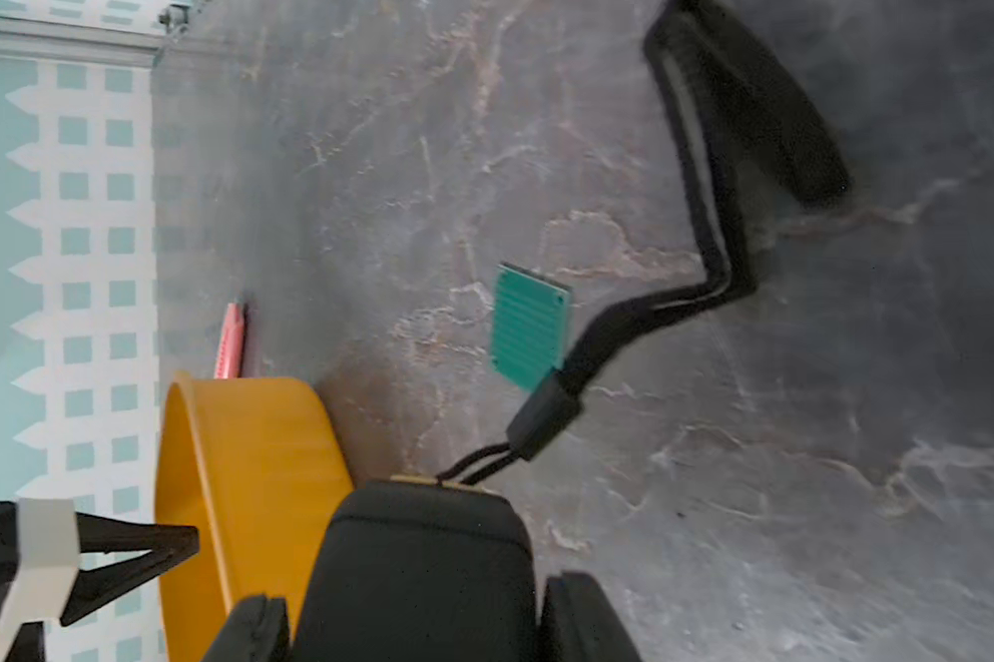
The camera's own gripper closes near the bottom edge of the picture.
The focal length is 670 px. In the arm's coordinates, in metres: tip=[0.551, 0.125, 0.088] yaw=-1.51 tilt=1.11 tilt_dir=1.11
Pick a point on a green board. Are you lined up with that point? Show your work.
Green board: at (532, 302)
Where the gripper would land, going straight down: (747, 539)
Gap right in the image ~ -0.063 m
Gap up in the image ~ 0.040 m
Image right, in the arm's axes = (cos(yaw), sin(yaw)) = (cos(-1.51), sin(-1.51)) = (0.061, -0.998)
Image up, in the arm's axes = (-sin(yaw), cos(yaw)) = (0.998, 0.061)
Move = gap right * image right + gap up * image up = -0.063 * (0.061, -0.998) + 0.040 * (0.998, 0.061) = (0.036, 0.065) m
Goal = tip + move = (0.551, 0.125) + (0.036, 0.065) = (0.587, 0.190) m
Distance to move = sqrt(0.036**2 + 0.065**2) = 0.074 m
Lined up (within 0.02 m)? 0.074 >= 0.02, so no
